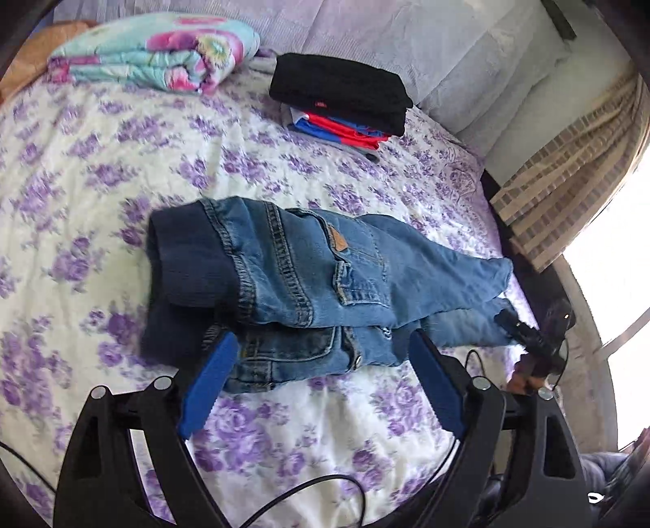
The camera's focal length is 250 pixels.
Query: How far does the spot at (391, 169) lie from the point of view of this shot?
Result: 22.1 inches
Query: Camera-to-spot at (445, 156) range?
Result: 29.0 inches
Query: Distance of the spot at (231, 468) relative to the spot at (324, 267)?
Result: 6.2 inches
Query: Camera distance of the spot at (324, 267)?
Result: 7.0 inches
Query: Range to the spot at (231, 468)?
Result: 4.5 inches
Query: What's the length of the vector from the spot at (445, 156) to the spot at (507, 239)?
Result: 16.6 inches
